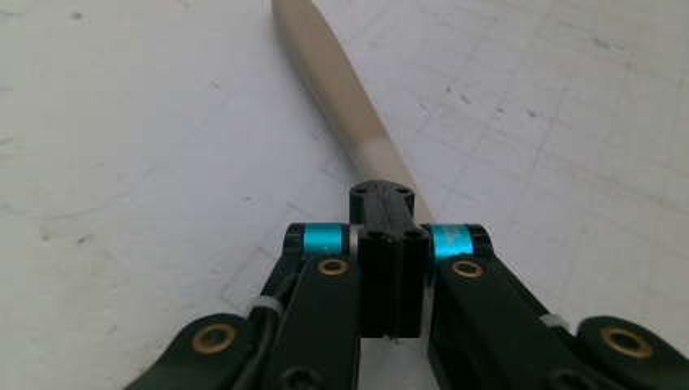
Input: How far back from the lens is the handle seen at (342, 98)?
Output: 144 millimeters
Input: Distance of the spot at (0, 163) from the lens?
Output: 139 millimeters
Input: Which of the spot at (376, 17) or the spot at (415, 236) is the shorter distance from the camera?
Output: the spot at (415, 236)
